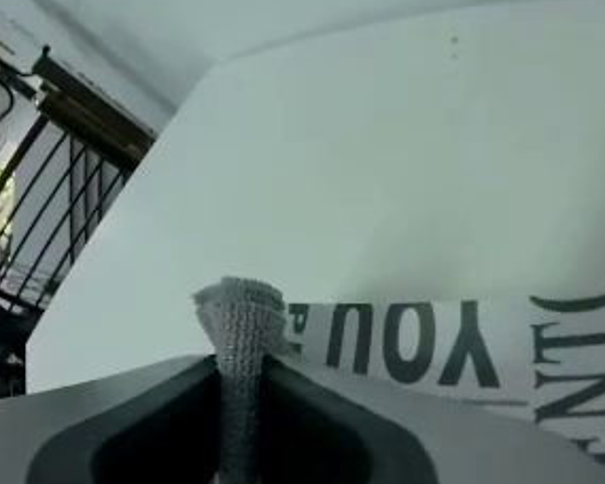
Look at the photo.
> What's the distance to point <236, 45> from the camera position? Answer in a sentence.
Seen from the camera, point <236, 45> lies at a depth of 41.1 cm.
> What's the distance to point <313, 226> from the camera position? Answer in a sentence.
Seen from the camera, point <313, 226> lies at a depth of 20.4 cm.
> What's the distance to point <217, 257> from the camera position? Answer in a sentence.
Seen from the camera, point <217, 257> lies at a depth of 24.0 cm.
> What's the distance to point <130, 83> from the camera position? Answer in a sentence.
Seen from the camera, point <130, 83> lies at a depth of 81.4 cm.
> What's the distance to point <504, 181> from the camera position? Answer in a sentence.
Seen from the camera, point <504, 181> lies at a depth of 14.7 cm.
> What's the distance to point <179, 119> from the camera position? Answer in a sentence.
Seen from the camera, point <179, 119> lies at a depth of 45.2 cm.
